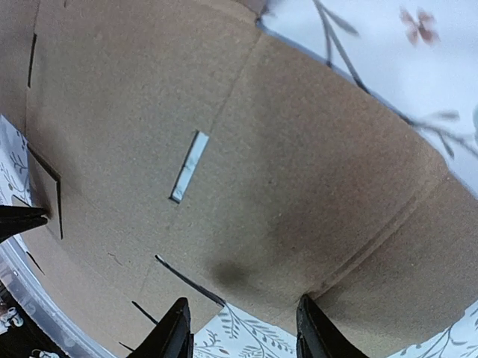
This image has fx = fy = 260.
Which way is the paper box at [261, 149] from the hand, and how far along each of the hand's axes?
Answer: Right 0.2 in; up 2.5 in; forward 0.3 in
